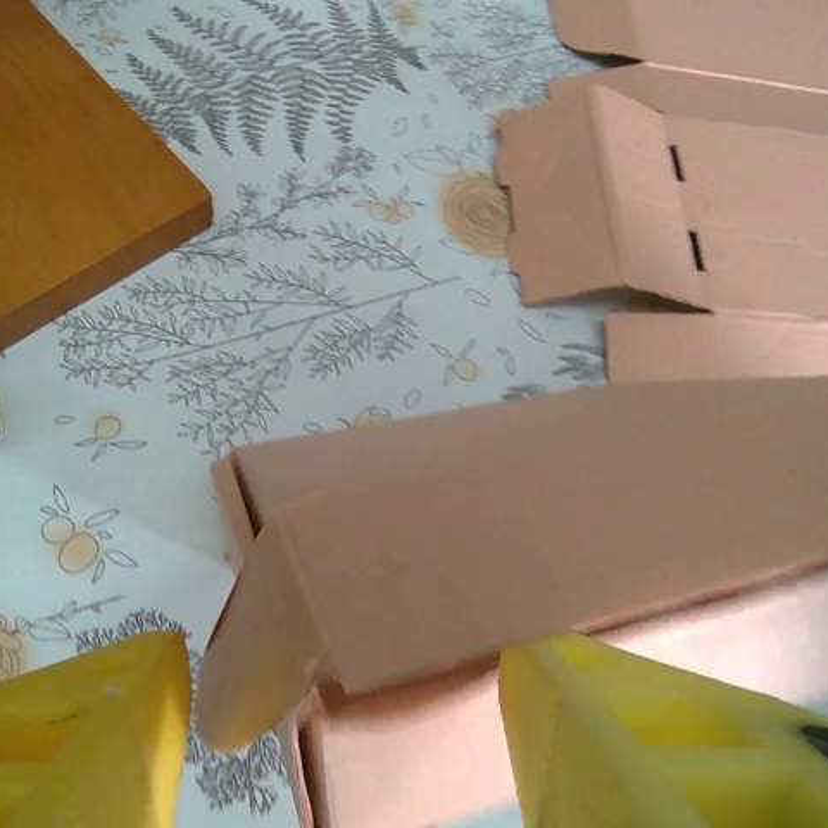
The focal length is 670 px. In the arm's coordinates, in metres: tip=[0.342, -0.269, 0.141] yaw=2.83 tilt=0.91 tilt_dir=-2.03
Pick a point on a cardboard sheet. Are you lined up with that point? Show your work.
Cardboard sheet: pixel (651, 345)
Going straight down, the gripper lands at: (346, 661)
Error right in the picture ≈ 0.147 m
Error up in the picture ≈ 0.129 m
Picture right, in the arm's axes = (cos(yaw), sin(yaw)) = (cos(2.83), sin(2.83)) = (-0.952, 0.307)
Picture up, in the arm's axes = (-sin(yaw), cos(yaw)) = (-0.307, -0.952)
Move = error right × picture right + error up × picture up = 0.147 × (-0.952, 0.307) + 0.129 × (-0.307, -0.952) = (-0.180, -0.078) m
Goal = tip + move = (0.342, -0.269) + (-0.180, -0.078) = (0.162, -0.347) m
Length of the move = √((-0.180)² + (-0.078)²) = 0.196 m
Lined up (within 0.02 m)? 0.196 ≥ 0.02, so no
